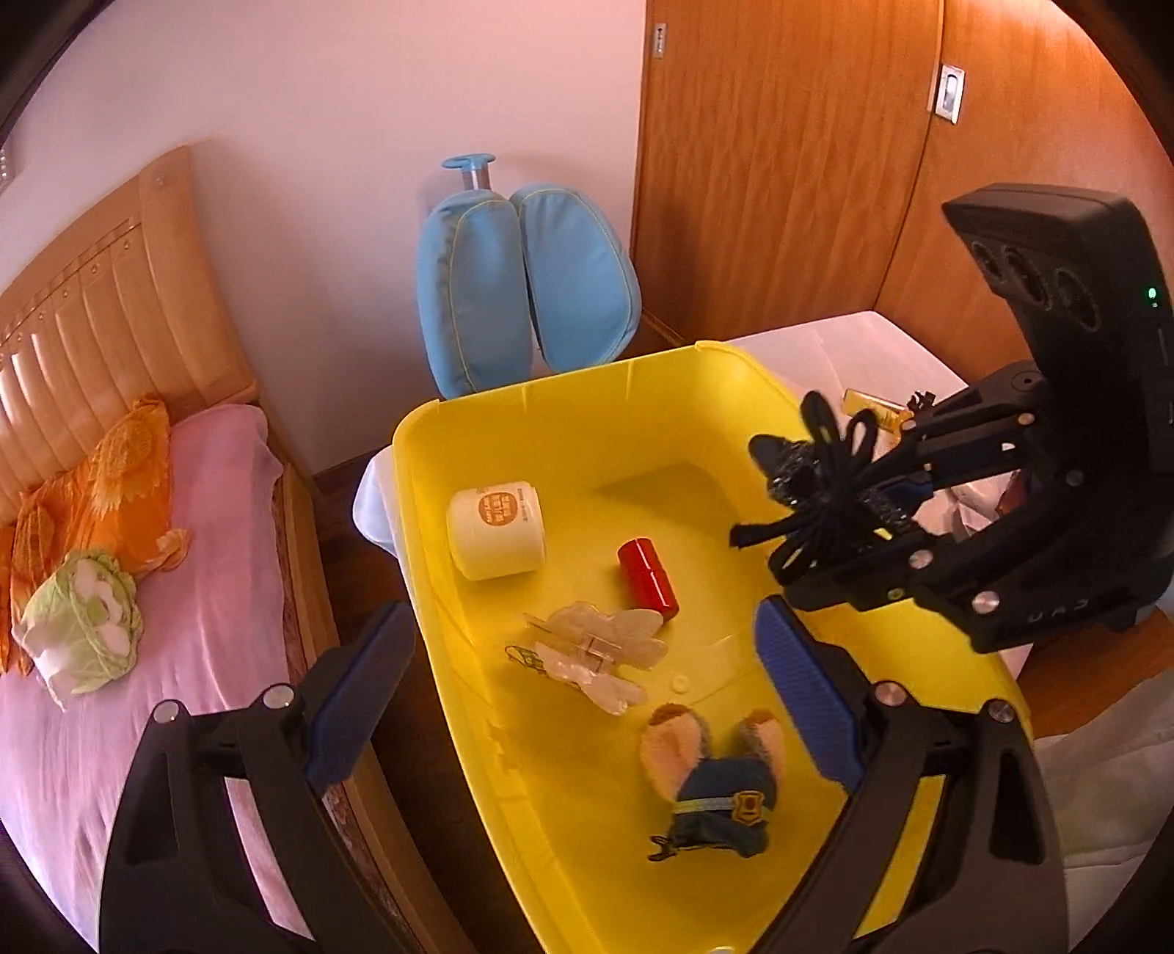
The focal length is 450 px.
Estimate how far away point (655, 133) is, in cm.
88.1
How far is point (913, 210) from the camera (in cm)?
48.6
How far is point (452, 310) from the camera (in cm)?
67.1
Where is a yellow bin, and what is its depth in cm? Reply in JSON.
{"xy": [629, 448], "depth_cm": 33.3}
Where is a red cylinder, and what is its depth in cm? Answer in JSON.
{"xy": [646, 574], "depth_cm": 27.9}
